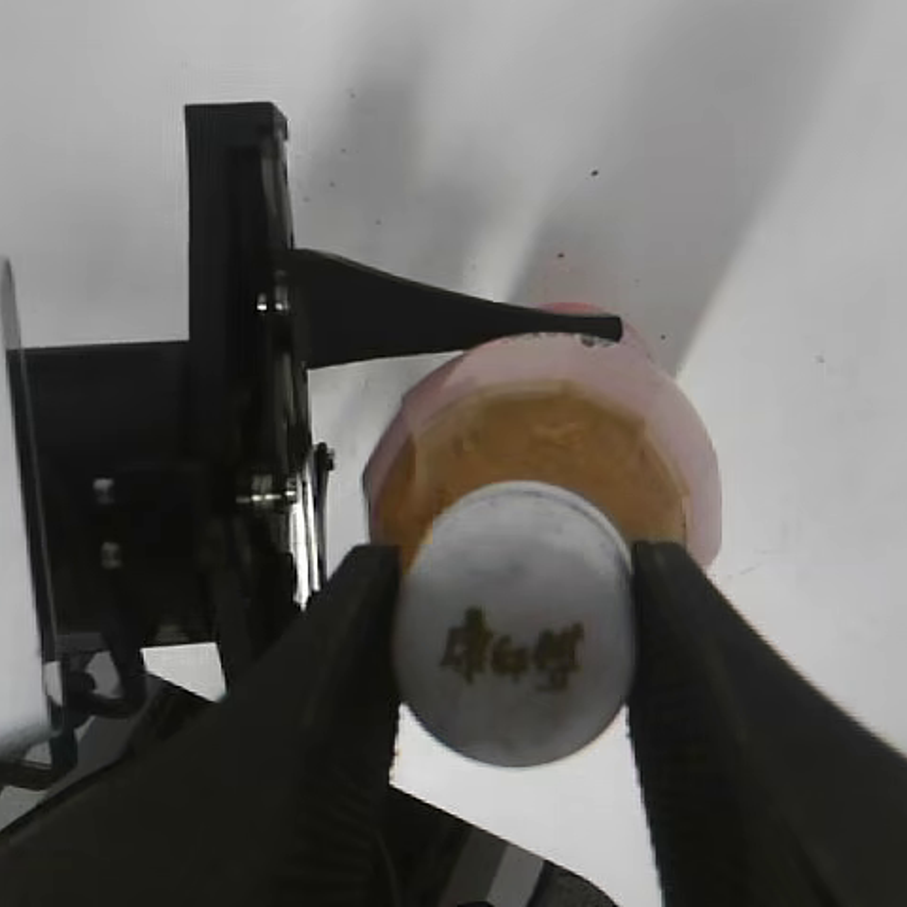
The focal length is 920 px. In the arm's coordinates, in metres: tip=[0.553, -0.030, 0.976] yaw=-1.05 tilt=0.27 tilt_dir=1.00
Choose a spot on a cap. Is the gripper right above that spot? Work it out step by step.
Cap: pixel (514, 649)
Going straight down, the gripper lands at: (519, 613)
Gap right in the picture ≈ 0.001 m
Gap up in the picture ≈ 0.004 m
Picture right, in the arm's axes = (cos(yaw), sin(yaw)) = (cos(-1.05), sin(-1.05)) = (0.498, -0.867)
Picture up, in the arm's axes = (-sin(yaw), cos(yaw)) = (0.867, 0.498)
Move = gap right × picture right + gap up × picture up = 0.001 × (0.498, -0.867) + 0.004 × (0.867, 0.498) = (0.004, 0.001) m
Target = tip + move = (0.553, -0.030) + (0.004, 0.001) = (0.557, -0.029) m
Length of the move = √(0.004² + 0.001²) = 0.004 m
Lined up (within 0.02 m)? 0.004 < 0.02, so yes
